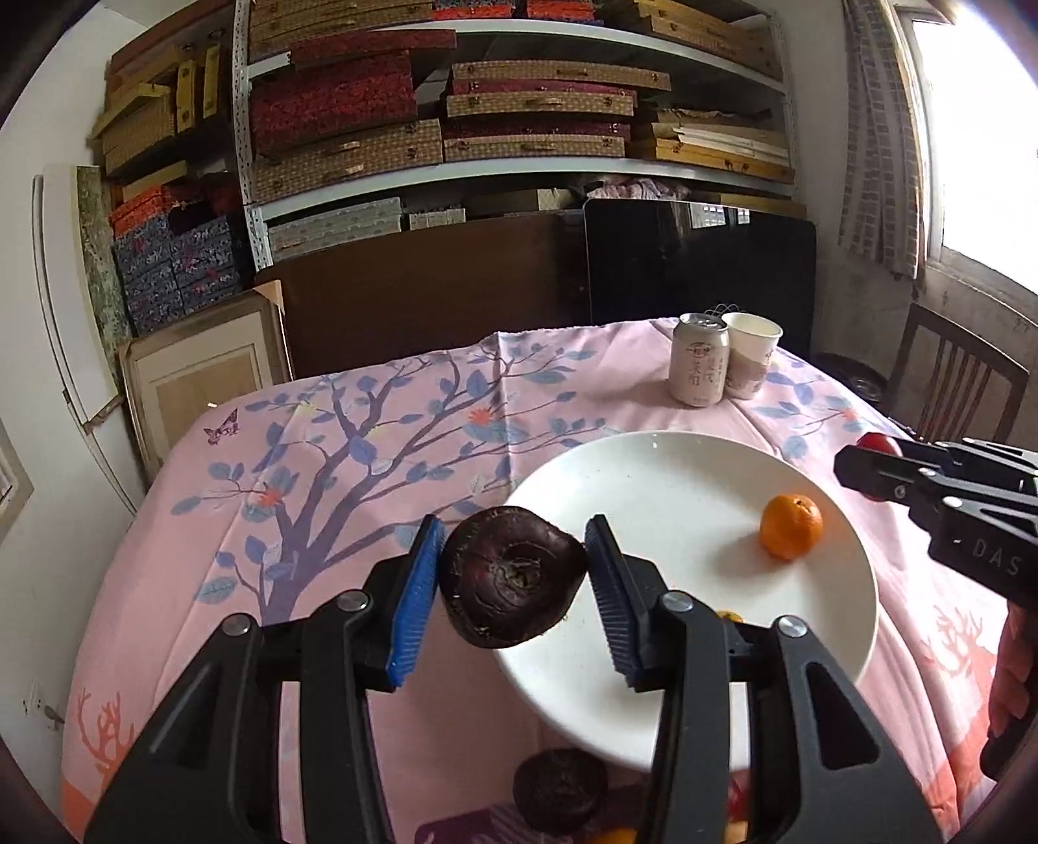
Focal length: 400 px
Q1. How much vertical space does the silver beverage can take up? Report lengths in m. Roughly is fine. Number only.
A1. 0.08

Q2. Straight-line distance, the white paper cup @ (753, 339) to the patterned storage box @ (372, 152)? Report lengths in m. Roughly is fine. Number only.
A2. 1.00

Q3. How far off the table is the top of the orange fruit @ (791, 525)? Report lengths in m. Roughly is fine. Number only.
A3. 0.05

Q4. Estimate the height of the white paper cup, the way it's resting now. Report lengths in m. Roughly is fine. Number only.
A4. 0.08

